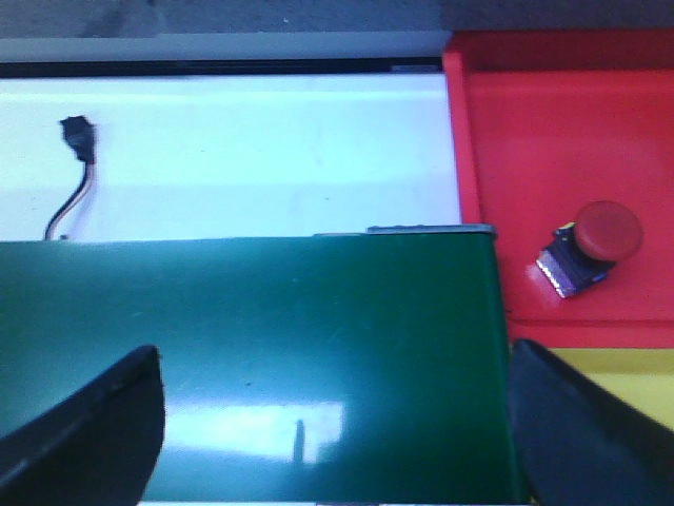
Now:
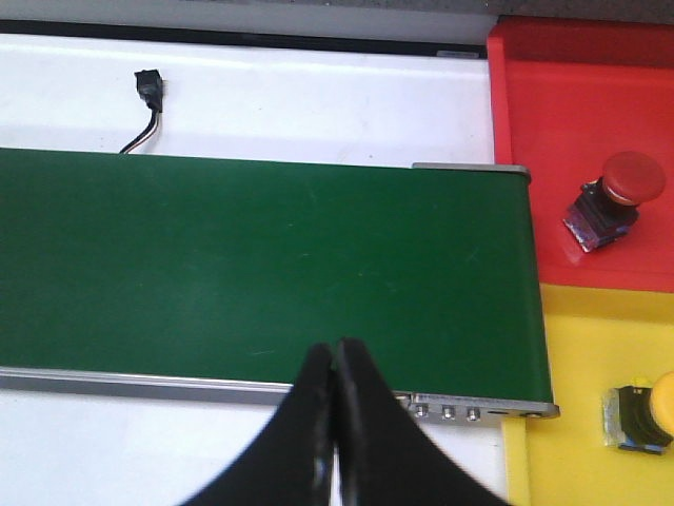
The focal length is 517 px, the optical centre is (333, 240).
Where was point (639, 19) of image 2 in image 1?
[610, 25]
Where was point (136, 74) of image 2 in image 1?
[61, 122]
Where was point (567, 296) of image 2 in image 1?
hidden
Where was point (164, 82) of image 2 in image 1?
[94, 127]
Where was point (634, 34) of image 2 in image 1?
[605, 38]
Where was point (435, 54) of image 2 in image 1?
[389, 69]
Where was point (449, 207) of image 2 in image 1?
[409, 280]
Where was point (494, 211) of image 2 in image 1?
[458, 281]
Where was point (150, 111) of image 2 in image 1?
[81, 164]
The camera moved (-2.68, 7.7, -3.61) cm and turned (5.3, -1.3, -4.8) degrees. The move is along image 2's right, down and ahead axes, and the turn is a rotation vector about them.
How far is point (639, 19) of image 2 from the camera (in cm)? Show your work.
Match in image 1: (610, 25)
Lens distortion: small
Without the rotation = (610, 25) rotated by (-5.3, 1.3, 4.8) degrees = (631, 100)
Disparity in y = 100 - 19 = 81 px
Pixels from centre = 100 - 240 = -140 px
Depth = (focal length × move down - pixels from centre × move ahead) / disparity = (517 × 7.7 - (-140) × (-3.61)) / 81 = (3980.9 - 505.4) / 81 = 3475.5 / 81 = 42.9 cm
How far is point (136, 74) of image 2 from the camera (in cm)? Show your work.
Match in image 1: (61, 122)
Lens distortion: small
Without the rotation = (61, 122) rotated by (-5.3, 1.3, 4.8) degrees = (89, 151)
Disparity in y = 151 - 74 = 77 px
Pixels from centre = 151 - 240 = -89 px
Depth = (focal length × move down - pixels from centre × move ahead) / disparity = (517 × 7.7 - (-89) × (-3.61)) / 77 = (3980.9 - 321.29) / 77 = 3659.61 / 77 = 47.5 cm
